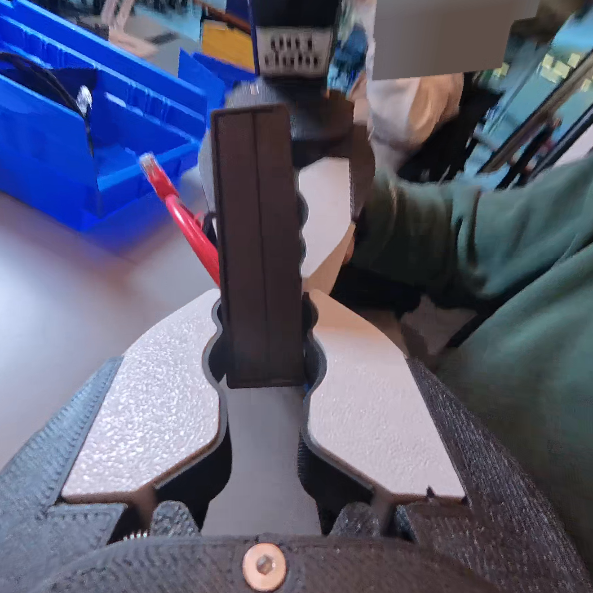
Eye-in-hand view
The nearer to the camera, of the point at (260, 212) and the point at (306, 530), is the point at (260, 212).
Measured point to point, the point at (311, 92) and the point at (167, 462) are 0.217 metres apart.
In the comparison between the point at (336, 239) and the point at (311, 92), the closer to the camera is the point at (336, 239).
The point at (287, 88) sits 0.220 metres from the camera.
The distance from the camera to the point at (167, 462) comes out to 0.064 metres.
